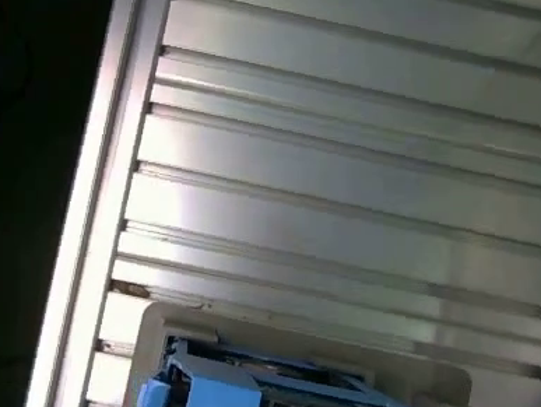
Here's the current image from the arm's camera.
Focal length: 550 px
Estimate the camera's range to pixel 255,69.
A: 130.5 centimetres B: 37.8 centimetres C: 20.4 centimetres D: 70.3 centimetres
B

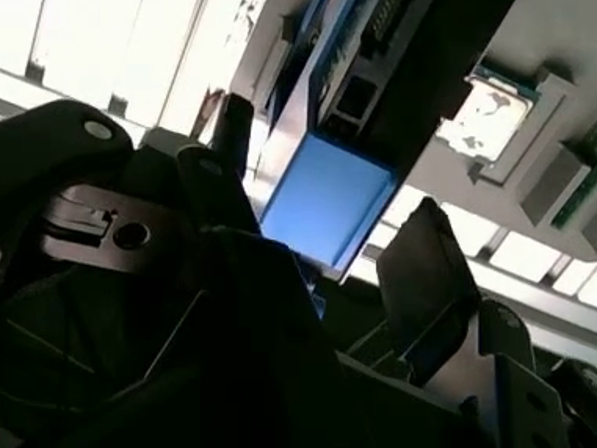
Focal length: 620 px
Estimate the camera's range to pixel 441,119.
A: 12.7 centimetres B: 18.2 centimetres C: 37.4 centimetres D: 26.1 centimetres
A

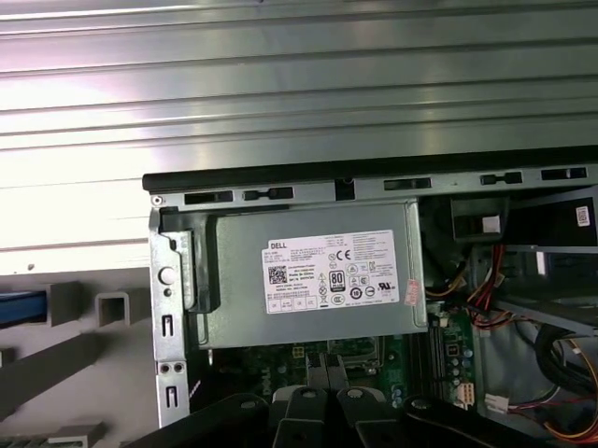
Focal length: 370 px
Estimate the camera's range to pixel 335,231.
A: 14.0 centimetres B: 33.3 centimetres C: 21.6 centimetres
C

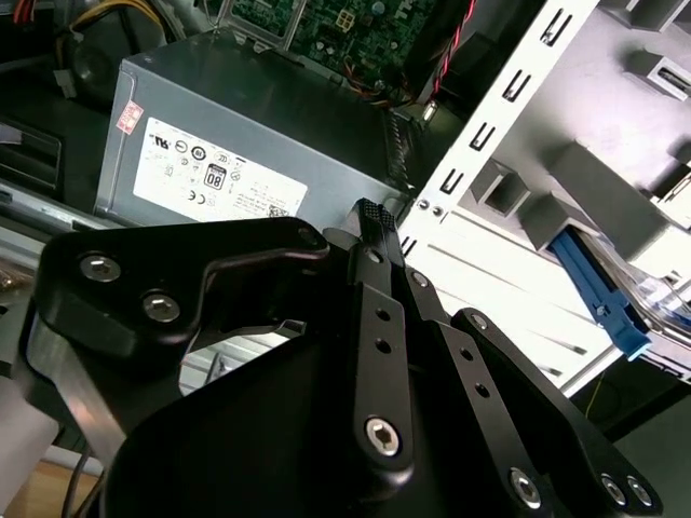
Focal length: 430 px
Estimate the camera's range to pixel 268,228.
A: 21.3 centimetres B: 10.9 centimetres
B

